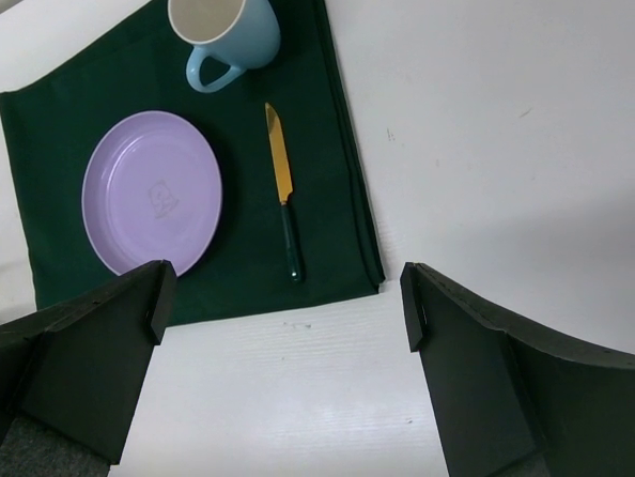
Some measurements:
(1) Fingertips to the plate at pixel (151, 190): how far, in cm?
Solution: 40.1cm
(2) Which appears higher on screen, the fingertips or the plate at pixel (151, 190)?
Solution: The plate at pixel (151, 190)
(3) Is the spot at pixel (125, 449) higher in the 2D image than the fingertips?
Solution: No
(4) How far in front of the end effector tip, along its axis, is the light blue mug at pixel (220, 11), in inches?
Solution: 13.1in
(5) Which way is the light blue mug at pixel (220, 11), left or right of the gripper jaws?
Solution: Left
